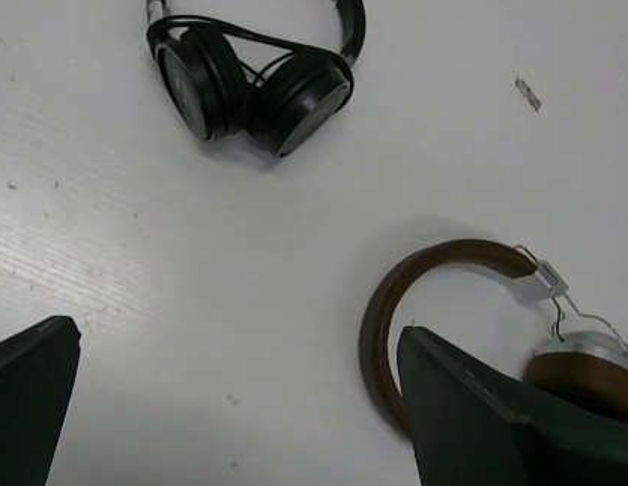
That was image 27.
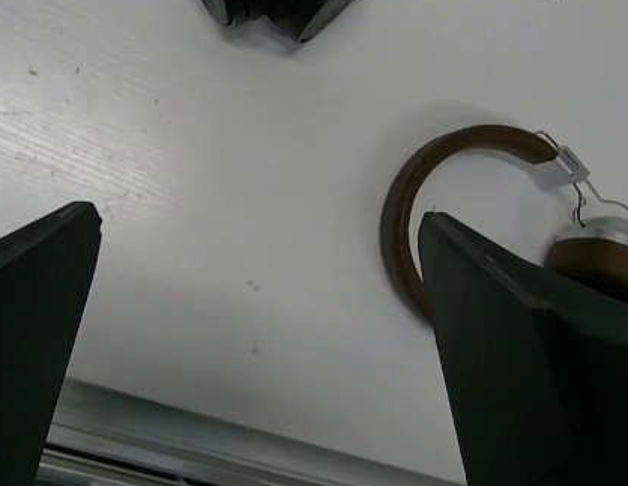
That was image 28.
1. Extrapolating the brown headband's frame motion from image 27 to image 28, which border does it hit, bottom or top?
Top
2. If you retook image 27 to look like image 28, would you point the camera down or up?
Down
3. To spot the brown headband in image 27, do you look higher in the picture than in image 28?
No
